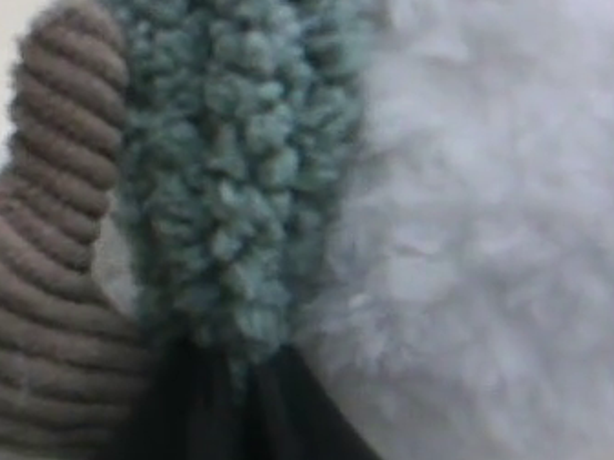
point (172, 146) z-depth:
11 cm
closer to camera (point (468, 125) vs point (353, 455)):
Point (353, 455)
the scarf at pixel (223, 83) z distance from camera:
10 cm
distance from camera to point (351, 207):
11 cm
point (114, 395) depth:
11 cm
